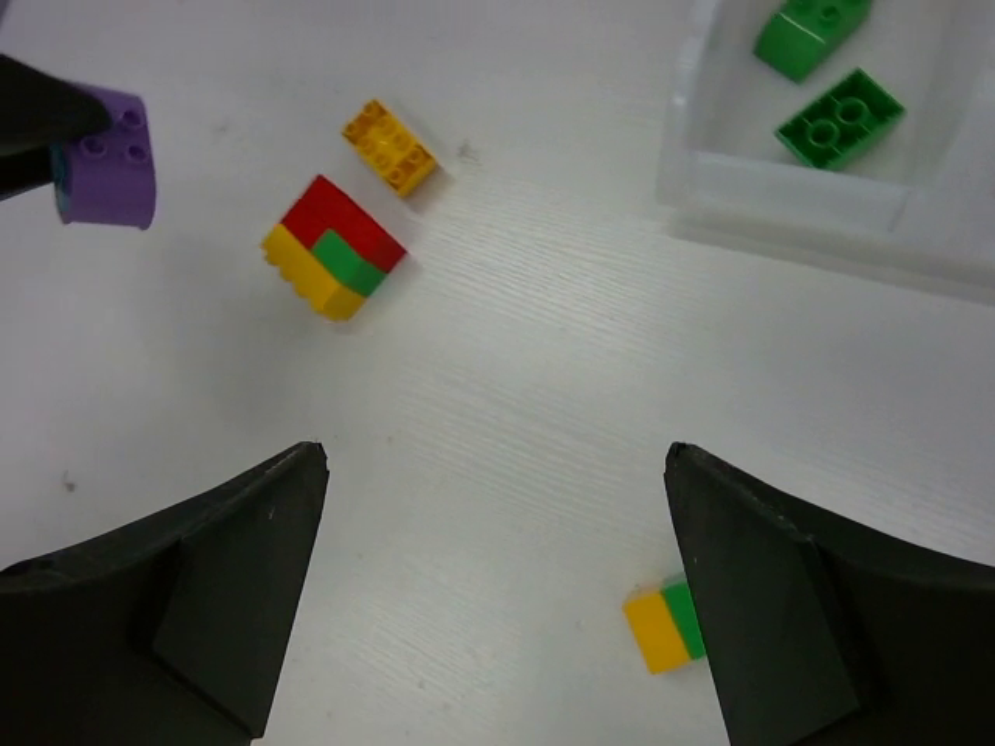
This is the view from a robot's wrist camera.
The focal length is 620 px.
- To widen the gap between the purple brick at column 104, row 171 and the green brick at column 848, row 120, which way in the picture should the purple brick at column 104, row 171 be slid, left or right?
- left
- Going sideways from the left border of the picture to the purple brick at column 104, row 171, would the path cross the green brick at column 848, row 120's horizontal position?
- no
